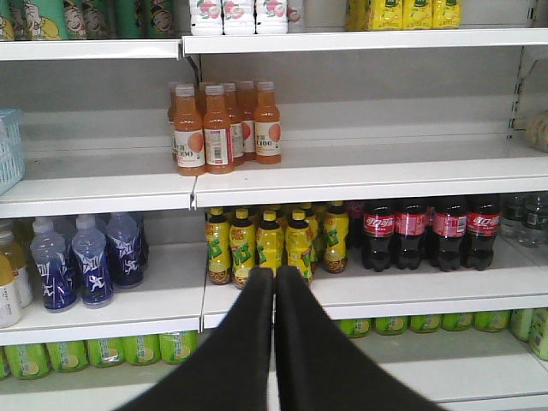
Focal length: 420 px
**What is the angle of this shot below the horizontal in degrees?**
approx. 24°

